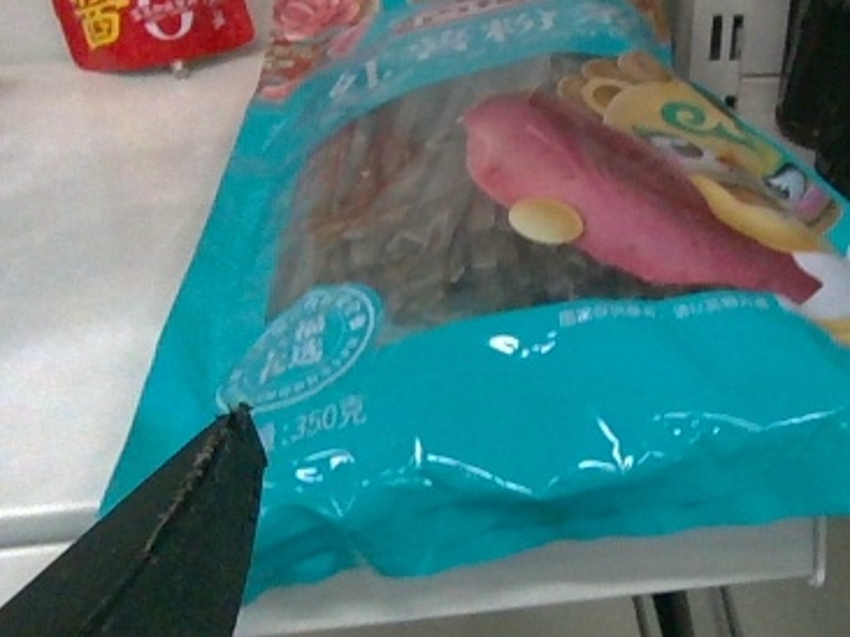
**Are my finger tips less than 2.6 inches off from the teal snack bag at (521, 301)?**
no

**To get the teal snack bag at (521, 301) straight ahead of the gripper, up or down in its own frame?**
down

